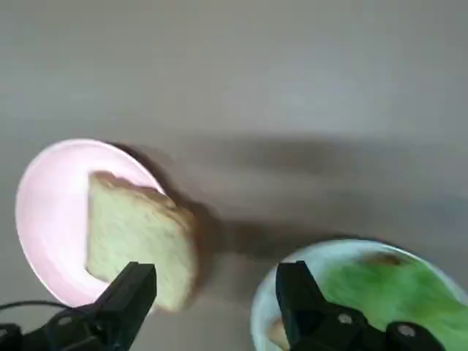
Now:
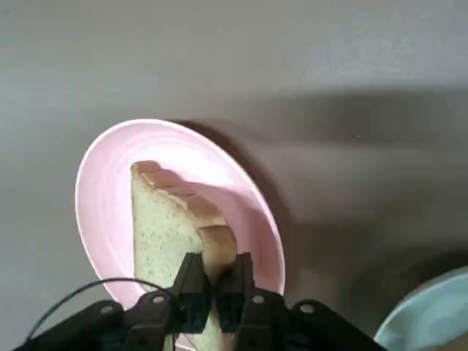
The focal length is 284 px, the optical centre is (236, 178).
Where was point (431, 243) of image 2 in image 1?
[294, 234]
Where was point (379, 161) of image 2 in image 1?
[265, 182]
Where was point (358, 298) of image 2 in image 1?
[252, 274]
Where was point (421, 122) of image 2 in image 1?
[288, 160]
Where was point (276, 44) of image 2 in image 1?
[207, 101]
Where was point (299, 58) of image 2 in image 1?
[221, 112]
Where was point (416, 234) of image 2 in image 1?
[286, 228]
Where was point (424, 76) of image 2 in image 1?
[289, 134]
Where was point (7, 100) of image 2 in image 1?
out of view
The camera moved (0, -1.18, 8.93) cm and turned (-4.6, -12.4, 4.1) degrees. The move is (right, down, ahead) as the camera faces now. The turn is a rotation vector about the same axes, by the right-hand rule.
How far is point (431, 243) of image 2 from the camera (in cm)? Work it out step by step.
In image 1: (294, 234)
Lens distortion: small
With the camera's turn undone = (294, 234) rotated by (4.6, 12.4, -4.1) degrees = (364, 207)
Shift in x = 364 − 431 = -67 px
Pixels from centre = 364 − 236 = 128 px
Depth = (focal length × move right − pixels from centre × move ahead) / shift = (284 × 0 − 128 × 8.93) / (-67) = (0 − 1143.04) / (-67) = -1143.04 / (-67) = 17.1 cm
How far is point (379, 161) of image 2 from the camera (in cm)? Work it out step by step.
In image 1: (265, 182)
Lens distortion: small
With the camera's turn undone = (265, 182) rotated by (4.6, 12.4, -4.1) degrees = (329, 154)
Shift in x = 329 − 379 = -50 px
Pixels from centre = 329 − 236 = 93 px
Depth = (focal length × move right − pixels from centre × move ahead) / shift = (284 × 0 − 93 × 8.93) / (-50) = (0 − 830.49) / (-50) = -830.49 / (-50) = 16.6 cm
